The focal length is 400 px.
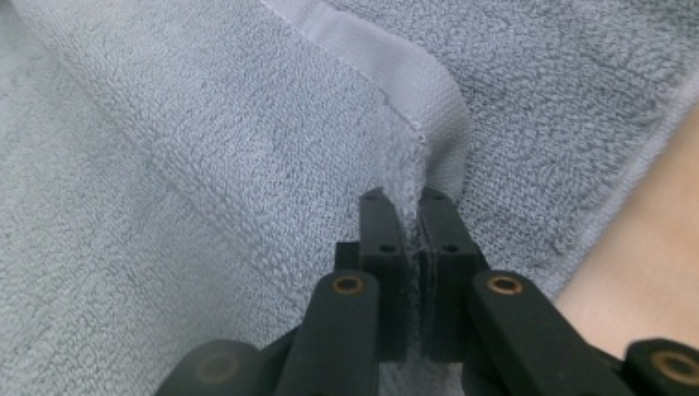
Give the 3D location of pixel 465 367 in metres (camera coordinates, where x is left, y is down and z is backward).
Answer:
(-0.023, 0.033, -0.078)

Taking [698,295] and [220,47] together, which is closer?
[698,295]

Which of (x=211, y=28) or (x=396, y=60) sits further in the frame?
(x=211, y=28)

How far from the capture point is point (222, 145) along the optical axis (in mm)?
152

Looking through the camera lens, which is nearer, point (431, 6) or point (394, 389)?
point (394, 389)

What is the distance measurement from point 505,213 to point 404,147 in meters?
0.034

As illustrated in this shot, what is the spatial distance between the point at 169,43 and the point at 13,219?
0.106 metres

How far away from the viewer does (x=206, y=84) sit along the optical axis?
0.172 m

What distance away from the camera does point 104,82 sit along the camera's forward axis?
0.623 ft

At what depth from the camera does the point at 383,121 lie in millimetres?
117

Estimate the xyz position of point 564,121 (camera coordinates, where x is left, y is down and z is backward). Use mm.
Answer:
(-61, -22, -111)

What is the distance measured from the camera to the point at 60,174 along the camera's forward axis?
0.621ft

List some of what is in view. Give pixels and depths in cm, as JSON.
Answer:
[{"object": "towel", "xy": [206, 161], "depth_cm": 14.9}]

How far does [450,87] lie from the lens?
0.112 metres

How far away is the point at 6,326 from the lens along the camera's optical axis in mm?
158

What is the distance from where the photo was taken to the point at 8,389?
0.137 m

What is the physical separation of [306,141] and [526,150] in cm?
7.1

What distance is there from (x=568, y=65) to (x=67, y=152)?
0.214m
